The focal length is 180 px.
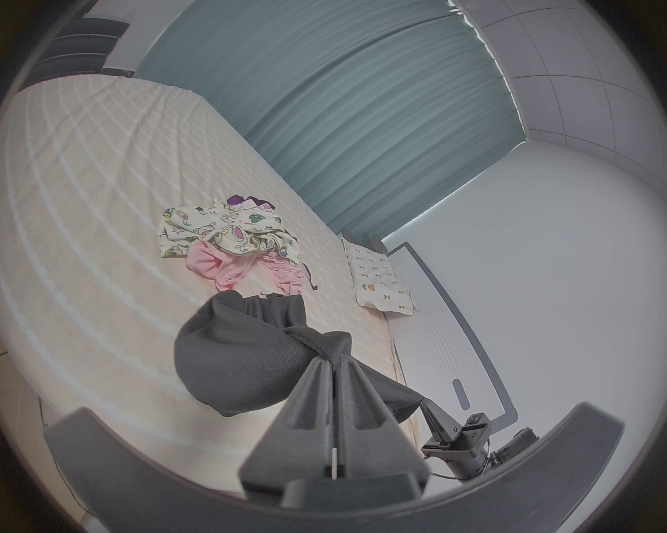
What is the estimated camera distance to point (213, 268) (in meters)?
0.339

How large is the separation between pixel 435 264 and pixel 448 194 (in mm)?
992

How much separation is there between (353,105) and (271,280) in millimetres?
1541

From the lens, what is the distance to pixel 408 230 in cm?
169.6

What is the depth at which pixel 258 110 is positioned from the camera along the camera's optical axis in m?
1.095

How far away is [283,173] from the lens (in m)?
1.474

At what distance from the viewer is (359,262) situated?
4.076 ft

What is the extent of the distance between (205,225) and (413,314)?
44.74 inches

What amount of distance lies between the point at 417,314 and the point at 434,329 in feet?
0.508

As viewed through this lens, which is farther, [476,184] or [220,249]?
[476,184]

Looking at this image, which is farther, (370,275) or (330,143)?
(330,143)

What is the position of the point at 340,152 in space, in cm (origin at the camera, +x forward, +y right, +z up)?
(139.1, 6.8, 98.4)

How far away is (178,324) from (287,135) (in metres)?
1.587

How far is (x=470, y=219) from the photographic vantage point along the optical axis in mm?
1224

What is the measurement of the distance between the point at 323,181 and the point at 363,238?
732mm

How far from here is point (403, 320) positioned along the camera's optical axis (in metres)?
1.081

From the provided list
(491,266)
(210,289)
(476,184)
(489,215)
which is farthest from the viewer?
(476,184)

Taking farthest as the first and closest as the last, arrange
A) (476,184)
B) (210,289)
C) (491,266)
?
(476,184)
(491,266)
(210,289)

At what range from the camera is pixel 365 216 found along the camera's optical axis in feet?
5.819

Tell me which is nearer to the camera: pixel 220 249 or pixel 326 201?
pixel 220 249

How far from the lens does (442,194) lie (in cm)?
163.6

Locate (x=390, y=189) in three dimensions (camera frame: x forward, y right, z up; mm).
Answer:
(1612, 554, 737)

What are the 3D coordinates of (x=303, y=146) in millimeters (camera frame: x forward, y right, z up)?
(1348, -251, 1015)
